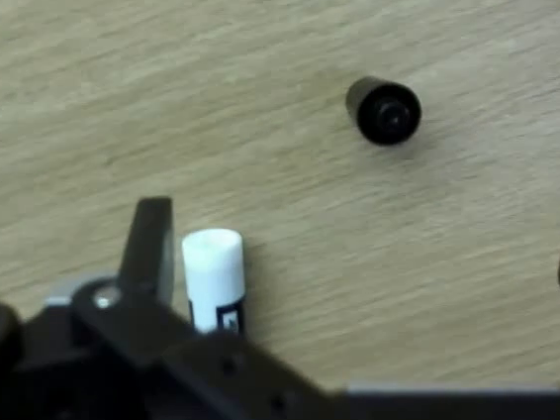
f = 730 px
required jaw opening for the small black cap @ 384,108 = 2.1 cm
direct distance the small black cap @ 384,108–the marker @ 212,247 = 6.7 cm
